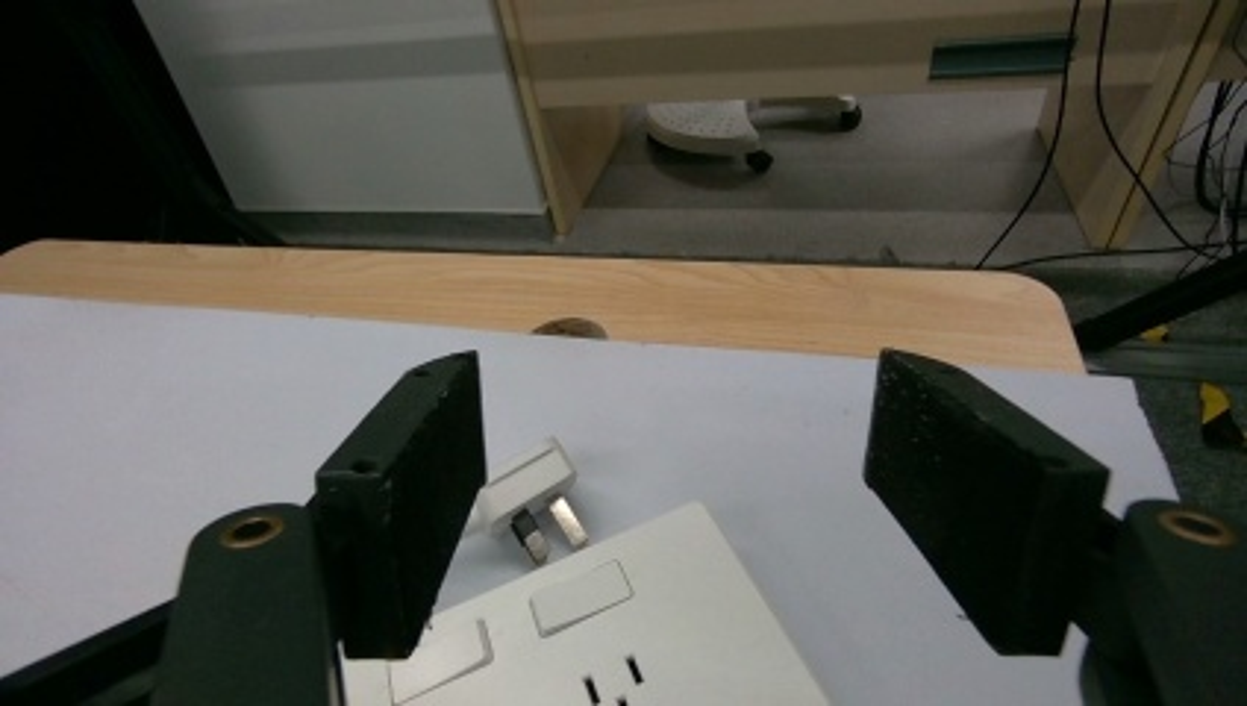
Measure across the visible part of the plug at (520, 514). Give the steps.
Actual size ~ 2.8 cm
Endpoints: (488, 531), (562, 494)
Size in the image = sqrt((562 - 488)**2 + (531 - 494)**2) = 83 px
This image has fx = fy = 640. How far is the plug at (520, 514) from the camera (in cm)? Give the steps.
Distance = focal length * actual size / size in the image = 640 * 2.8 / 83 = 21.6 cm
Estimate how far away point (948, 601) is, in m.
0.202
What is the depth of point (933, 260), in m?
1.357
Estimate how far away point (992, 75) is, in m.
1.183
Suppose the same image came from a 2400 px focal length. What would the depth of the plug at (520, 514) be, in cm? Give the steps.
Distance = focal length * actual size / size in the image = 2400 * 2.8 / 83 = 81.0 cm
